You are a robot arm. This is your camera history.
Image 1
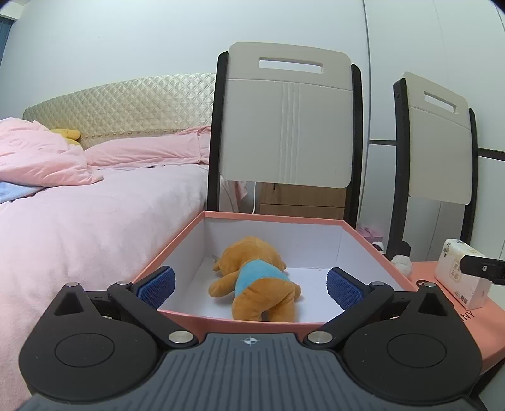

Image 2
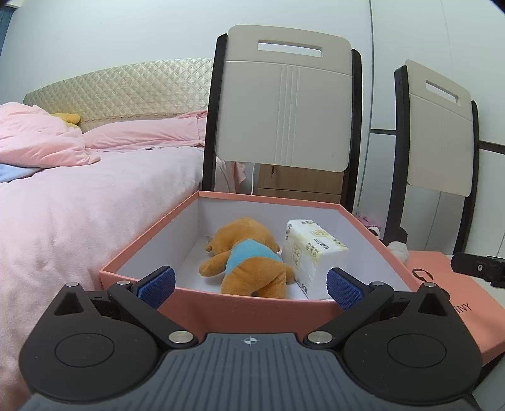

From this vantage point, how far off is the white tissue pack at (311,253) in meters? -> 0.324 m
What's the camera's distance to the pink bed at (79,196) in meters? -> 0.222 m
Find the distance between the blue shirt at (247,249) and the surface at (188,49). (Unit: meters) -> 1.290 m
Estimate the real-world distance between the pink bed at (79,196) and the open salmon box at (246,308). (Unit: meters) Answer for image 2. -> 0.223 m
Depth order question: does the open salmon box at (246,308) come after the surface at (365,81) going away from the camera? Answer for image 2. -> no
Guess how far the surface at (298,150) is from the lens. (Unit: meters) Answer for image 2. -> 0.472 m
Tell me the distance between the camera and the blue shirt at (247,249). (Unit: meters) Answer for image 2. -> 0.332 m
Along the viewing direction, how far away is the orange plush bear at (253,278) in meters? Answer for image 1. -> 0.315 m
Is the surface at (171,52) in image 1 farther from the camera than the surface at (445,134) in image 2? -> yes
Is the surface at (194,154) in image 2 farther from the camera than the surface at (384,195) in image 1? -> no
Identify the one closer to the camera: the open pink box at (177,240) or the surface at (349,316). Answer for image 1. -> the surface at (349,316)
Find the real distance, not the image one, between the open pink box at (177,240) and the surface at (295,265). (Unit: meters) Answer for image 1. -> 0.269 m
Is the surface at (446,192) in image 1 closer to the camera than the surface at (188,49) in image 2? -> yes
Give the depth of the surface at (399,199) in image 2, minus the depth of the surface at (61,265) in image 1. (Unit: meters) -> 0.322 m
